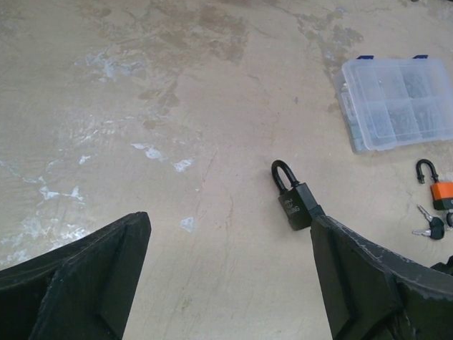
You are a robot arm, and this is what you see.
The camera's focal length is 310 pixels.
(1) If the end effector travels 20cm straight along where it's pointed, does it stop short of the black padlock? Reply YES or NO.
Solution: NO
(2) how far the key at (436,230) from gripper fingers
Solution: approximately 44.0cm
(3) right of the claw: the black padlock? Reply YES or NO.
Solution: YES
